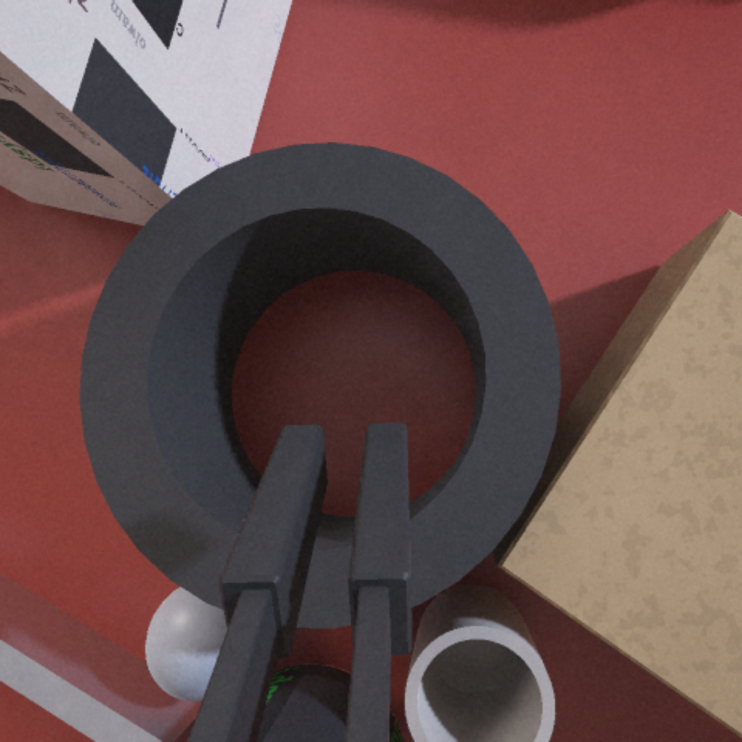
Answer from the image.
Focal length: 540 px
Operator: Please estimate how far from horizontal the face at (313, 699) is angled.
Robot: 90°
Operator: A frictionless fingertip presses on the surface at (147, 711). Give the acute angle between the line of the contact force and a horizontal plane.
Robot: 0°
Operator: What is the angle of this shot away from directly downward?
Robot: 11°
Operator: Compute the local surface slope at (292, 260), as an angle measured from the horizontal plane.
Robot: 90°
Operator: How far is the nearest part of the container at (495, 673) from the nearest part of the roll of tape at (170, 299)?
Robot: 1.1 centimetres
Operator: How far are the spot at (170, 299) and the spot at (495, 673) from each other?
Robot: 13.2 centimetres
